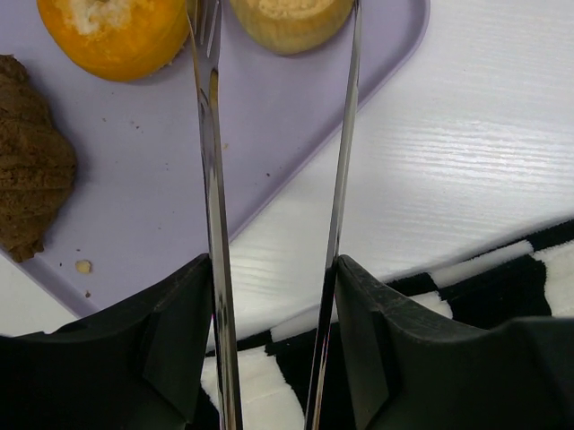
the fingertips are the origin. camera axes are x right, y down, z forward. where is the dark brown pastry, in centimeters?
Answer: [-14.0, -4.9, 4.6]
